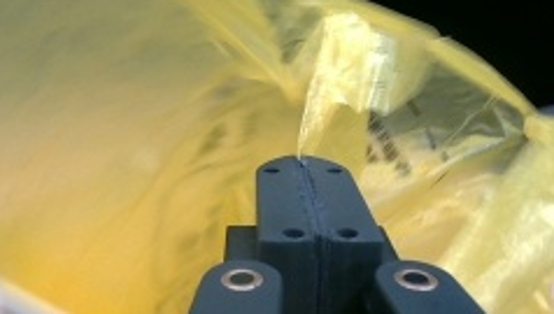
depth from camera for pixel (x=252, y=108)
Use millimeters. Around 160 mm.
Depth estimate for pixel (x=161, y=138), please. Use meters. Around 0.160 m.
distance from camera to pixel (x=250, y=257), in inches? Around 3.4 in.
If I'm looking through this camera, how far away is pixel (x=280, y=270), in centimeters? Around 8.0 cm.
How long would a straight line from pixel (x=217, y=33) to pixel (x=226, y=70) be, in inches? Around 0.5 in.
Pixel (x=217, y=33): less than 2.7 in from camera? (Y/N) N.
